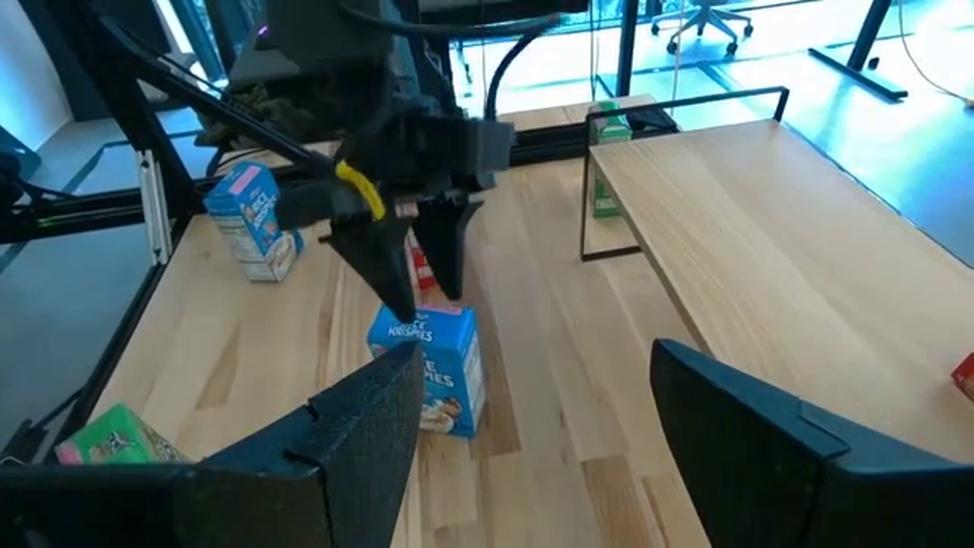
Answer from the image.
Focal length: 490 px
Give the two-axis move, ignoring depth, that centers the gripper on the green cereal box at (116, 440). left: 25.4 centimetres; down: 15.2 centimetres
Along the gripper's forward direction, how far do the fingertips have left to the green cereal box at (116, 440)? ~15.8 centimetres
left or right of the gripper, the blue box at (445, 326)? left
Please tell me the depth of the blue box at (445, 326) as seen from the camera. ~36.2 centimetres
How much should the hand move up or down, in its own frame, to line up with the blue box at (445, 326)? down: 10.6 centimetres
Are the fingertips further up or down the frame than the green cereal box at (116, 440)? up
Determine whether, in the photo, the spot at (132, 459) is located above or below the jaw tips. below
